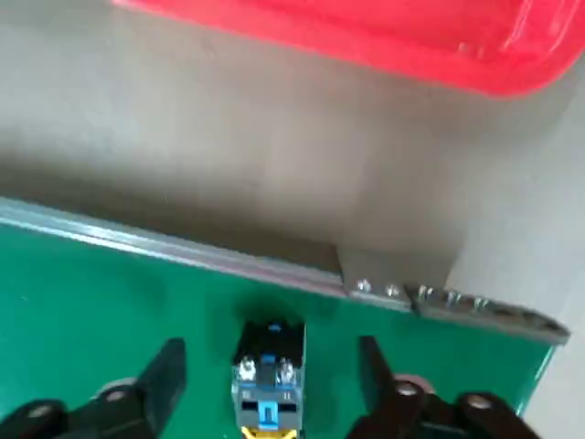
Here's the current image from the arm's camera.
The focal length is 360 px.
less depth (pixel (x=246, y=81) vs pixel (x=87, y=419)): Pixel (x=87, y=419).
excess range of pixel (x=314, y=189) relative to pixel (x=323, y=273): 3.6 centimeters.
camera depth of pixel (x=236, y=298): 17.9 centimeters.
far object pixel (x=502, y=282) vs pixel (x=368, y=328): Pixel (x=502, y=282).
